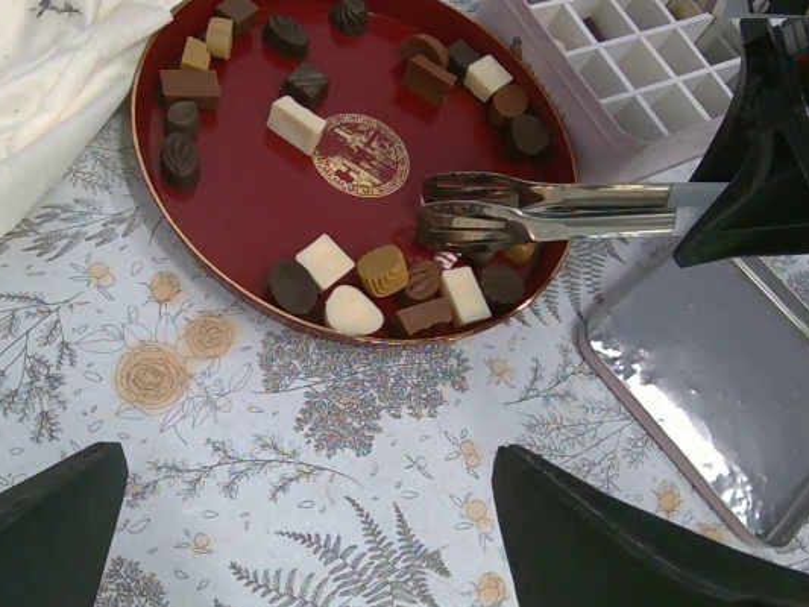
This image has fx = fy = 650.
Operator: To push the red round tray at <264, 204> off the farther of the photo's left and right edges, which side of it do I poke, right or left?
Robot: left
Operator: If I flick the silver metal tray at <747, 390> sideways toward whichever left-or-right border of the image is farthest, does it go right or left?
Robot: left
